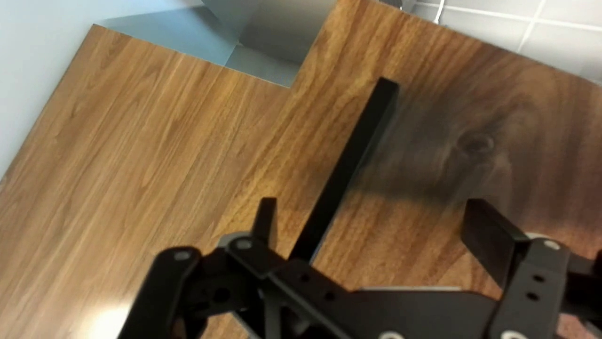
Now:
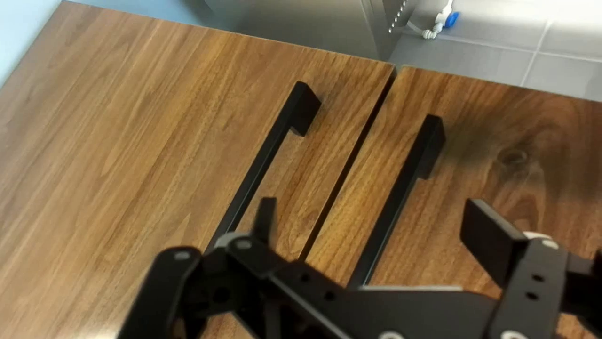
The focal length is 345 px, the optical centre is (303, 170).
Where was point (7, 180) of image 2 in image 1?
[62, 185]
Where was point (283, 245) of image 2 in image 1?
[282, 248]
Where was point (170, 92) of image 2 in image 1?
[194, 120]
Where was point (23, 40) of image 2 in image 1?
[63, 61]
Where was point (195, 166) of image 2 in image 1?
[216, 184]
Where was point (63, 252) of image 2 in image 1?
[116, 246]
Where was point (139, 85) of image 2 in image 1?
[168, 112]
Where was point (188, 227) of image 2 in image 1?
[212, 231]
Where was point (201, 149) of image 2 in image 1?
[221, 171]
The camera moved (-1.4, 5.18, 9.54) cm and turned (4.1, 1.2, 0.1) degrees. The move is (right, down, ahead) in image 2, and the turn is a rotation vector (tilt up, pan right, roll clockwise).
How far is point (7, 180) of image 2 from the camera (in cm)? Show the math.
Match in image 1: (62, 185)
Lens distortion: small
Without the rotation = (62, 185) rotated by (-4.1, -1.2, -0.1) degrees = (50, 211)
Shift in x = 50 - 7 = 43 px
Pixels from centre = 50 - 303 = -253 px
Depth = (focal length · move right - pixels from centre · move ahead) / shift = (345 · (-1.4) - (-253) · 9.54) / 43 = (-483 - (-2413.62)) / 43 = 1930.62 / 43 = 44.9 cm
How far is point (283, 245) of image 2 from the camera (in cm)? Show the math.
Match in image 1: (282, 248)
Lens distortion: small
Without the rotation = (282, 248) rotated by (-4.1, -1.2, -0.1) degrees = (274, 275)
Shift in y = 275 - 245 = 30 px
Pixels from centre = 275 - 170 = 105 px
Depth = (focal length · move down - pixels from centre · move ahead) / shift = (345 · 5.18 - 105 · 9.54) / 30 = (1787.1 - 1001.7) / 30 = 785.4 / 30 = 26.2 cm
